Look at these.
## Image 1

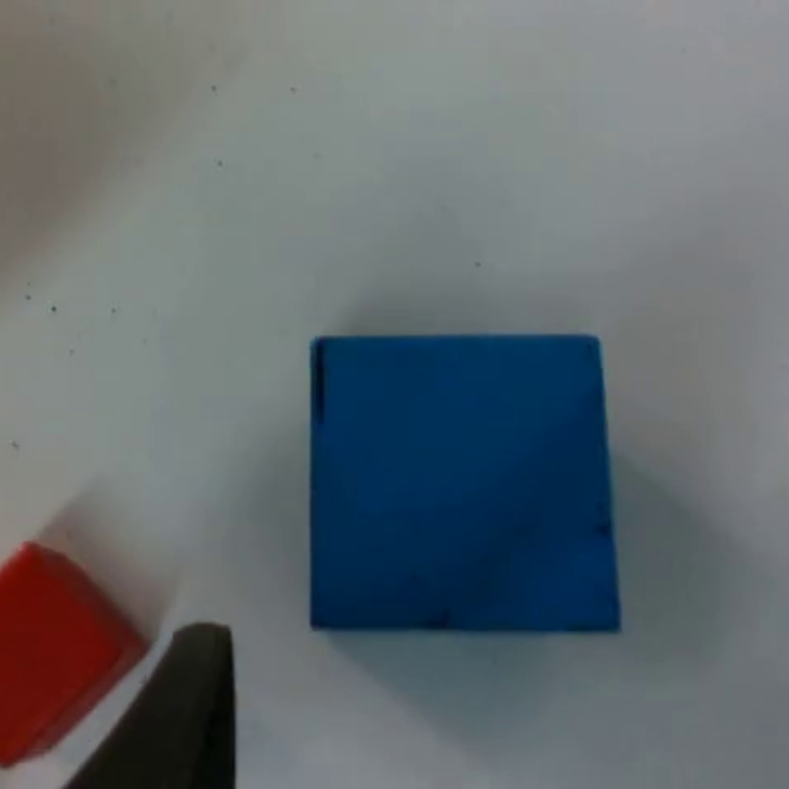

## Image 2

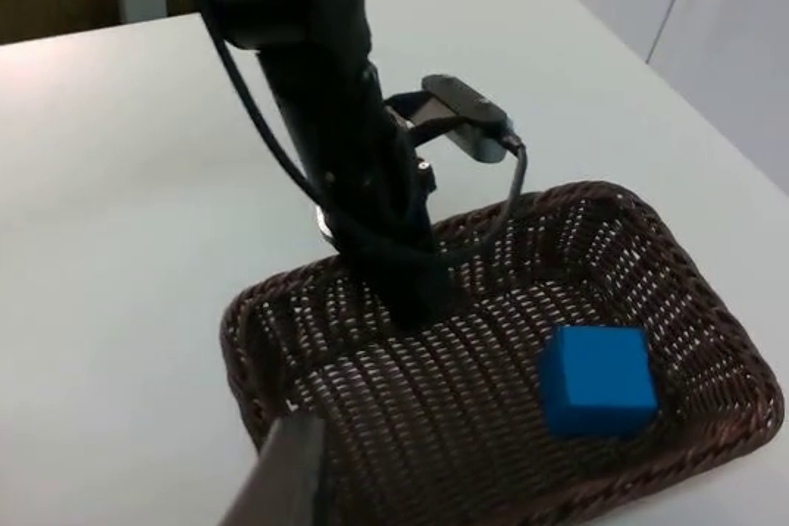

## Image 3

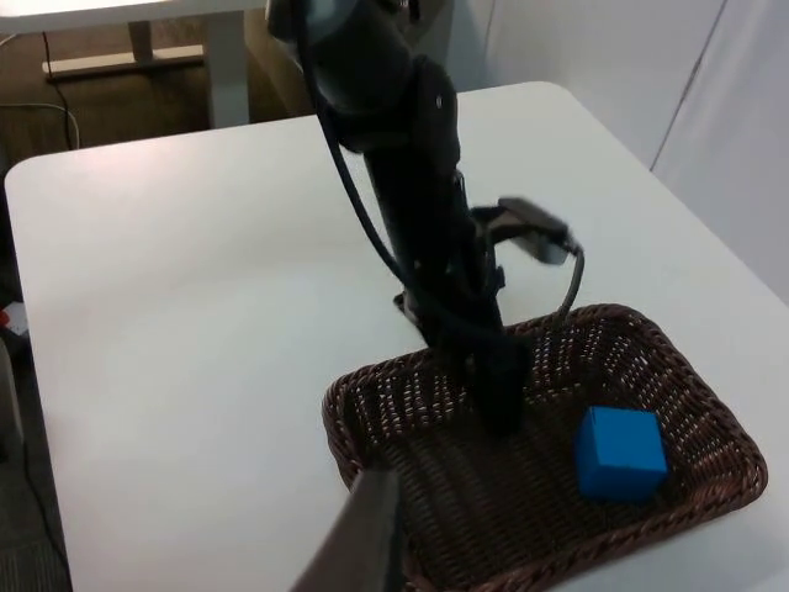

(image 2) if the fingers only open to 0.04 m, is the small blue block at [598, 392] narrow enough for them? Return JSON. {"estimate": false}
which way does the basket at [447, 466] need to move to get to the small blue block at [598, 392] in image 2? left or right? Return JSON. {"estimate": "right"}
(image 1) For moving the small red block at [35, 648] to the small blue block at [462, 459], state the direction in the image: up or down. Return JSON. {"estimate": "up"}
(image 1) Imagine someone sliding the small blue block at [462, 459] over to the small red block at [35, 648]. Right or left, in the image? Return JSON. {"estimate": "left"}
